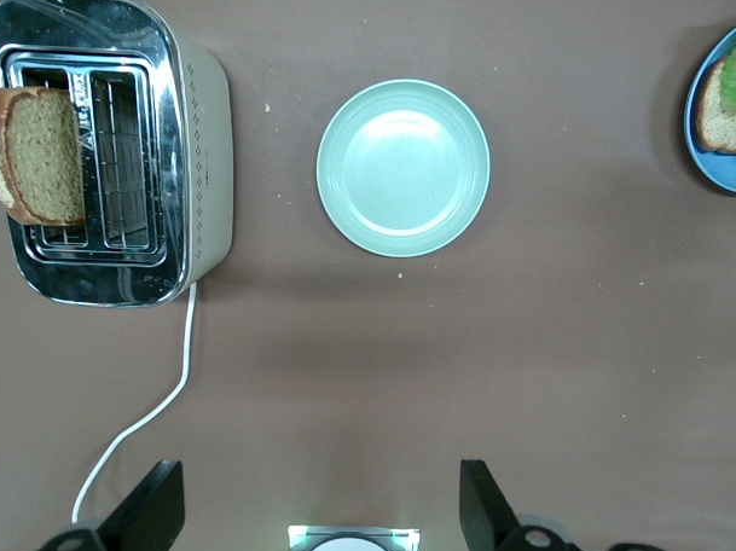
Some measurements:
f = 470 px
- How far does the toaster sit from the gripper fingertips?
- That's about 13.1 in.
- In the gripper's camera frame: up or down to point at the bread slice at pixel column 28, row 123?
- I'd say up.
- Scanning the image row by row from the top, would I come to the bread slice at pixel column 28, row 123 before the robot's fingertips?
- Yes.
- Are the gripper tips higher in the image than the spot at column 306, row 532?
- Yes.
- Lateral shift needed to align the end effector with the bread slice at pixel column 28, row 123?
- It's 9.2 in to the left.
